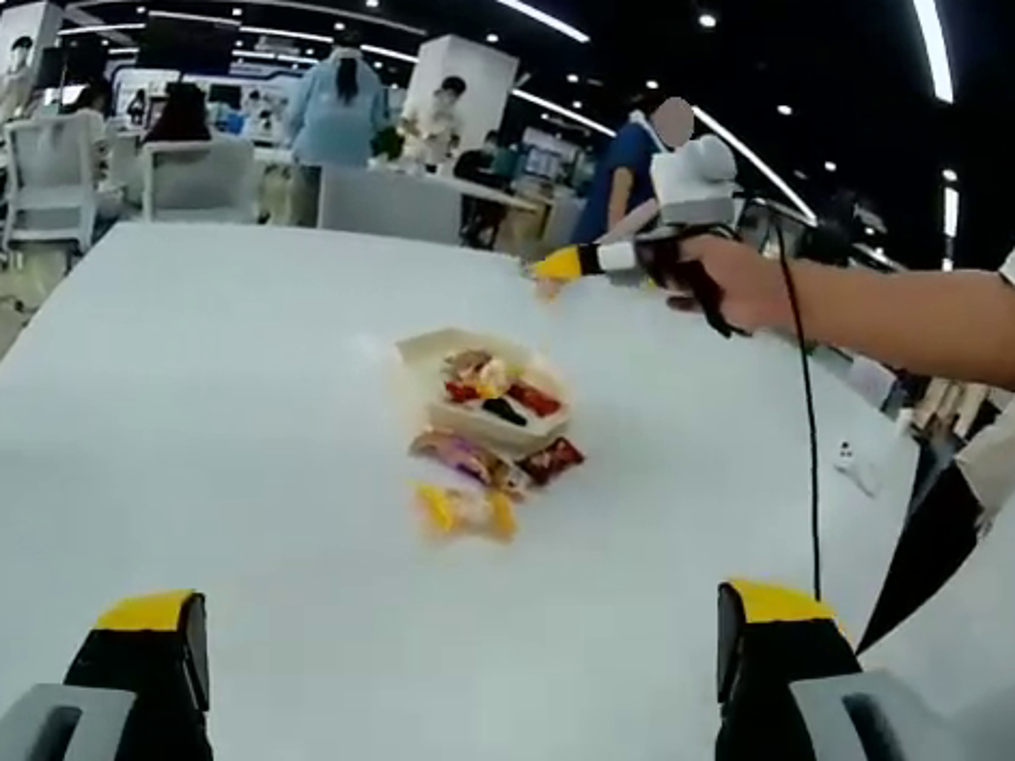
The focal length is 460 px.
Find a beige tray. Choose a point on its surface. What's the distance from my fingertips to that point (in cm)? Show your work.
Where the fingertips would meet: at (444, 556), depth ≈ 12.4 cm
Beige tray: at (425, 354), depth ≈ 53.5 cm
Forward = object depth − fingertip depth = 53.5 − 12.4 = 41.1 cm
Right of the fingertips ≈ -3.0 cm
Down from the fingertips ≈ -8.0 cm
Straight-line distance = √(forward² + right² + down²) = √(41.1² + (-3.0)² + (-8.0)²) = 42.0 cm
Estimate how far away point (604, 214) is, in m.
1.535
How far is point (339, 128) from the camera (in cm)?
202.3
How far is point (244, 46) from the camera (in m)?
4.841
